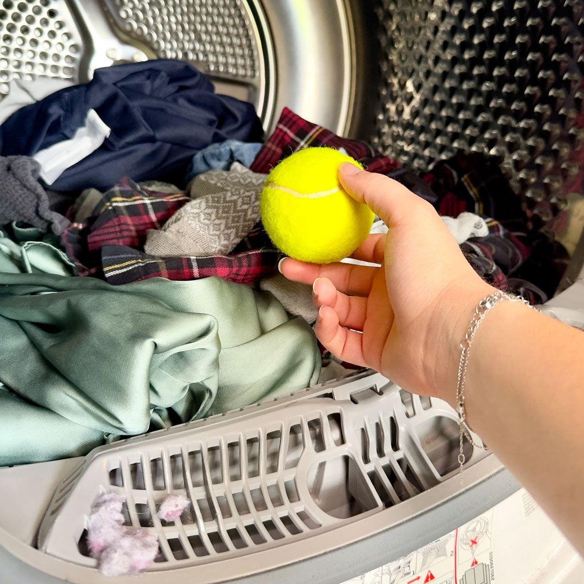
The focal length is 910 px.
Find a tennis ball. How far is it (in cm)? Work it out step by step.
Position in the image: (314, 208)
Edges: (289, 158), (337, 260)
Size in the image = √((337 − 289)² + (260 − 158)²) = 113 px
Real size ≈ 6.7 cm
Depth = focal length × real size ÷ size in the image = 910 × 6.7 ÷ 113 = 54.0 cm
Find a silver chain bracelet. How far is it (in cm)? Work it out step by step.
Position in the image: (464, 361)
Edges: (461, 481), (491, 294)
Size in the image = √((491 − 461)² + (481 − 294)²) = 189 px
Real size ≈ 9.8 cm
Depth = focal length × real size ÷ size in the image = 910 × 9.8 ÷ 189 = 47.2 cm
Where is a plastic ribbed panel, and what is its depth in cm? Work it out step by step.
Position in the image: (265, 472)
Edges: (45, 521), (456, 430)
Size in the image = √((456 − 45)² + (521 − 430)²) = 421 px
Real size ≈ 23.1 cm
Depth = focal length × real size ÷ size in the image = 910 × 23.1 ÷ 421 = 49.9 cm
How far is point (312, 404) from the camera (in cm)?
52.0
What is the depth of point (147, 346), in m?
0.50
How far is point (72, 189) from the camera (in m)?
0.68
